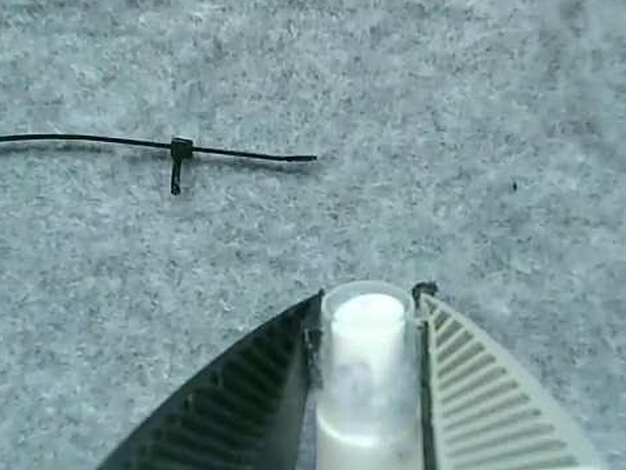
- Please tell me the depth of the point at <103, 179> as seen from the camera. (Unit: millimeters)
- about 161 mm
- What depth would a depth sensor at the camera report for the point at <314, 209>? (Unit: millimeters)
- about 148 mm
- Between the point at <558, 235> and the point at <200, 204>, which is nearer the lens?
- the point at <558, 235>
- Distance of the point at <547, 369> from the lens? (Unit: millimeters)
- about 139 mm
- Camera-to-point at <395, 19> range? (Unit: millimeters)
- about 139 mm
